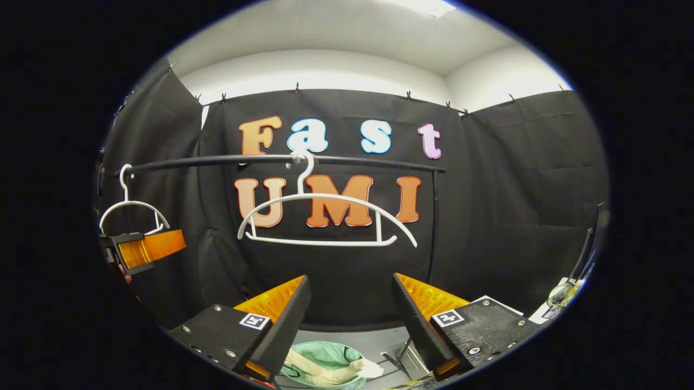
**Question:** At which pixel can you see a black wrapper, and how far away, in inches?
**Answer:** not found

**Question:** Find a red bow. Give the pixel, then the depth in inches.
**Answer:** can't see any red bow

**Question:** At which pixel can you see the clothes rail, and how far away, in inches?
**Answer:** 282,159, 12.2 in

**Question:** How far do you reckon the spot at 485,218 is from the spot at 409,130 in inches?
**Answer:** 37.1 in

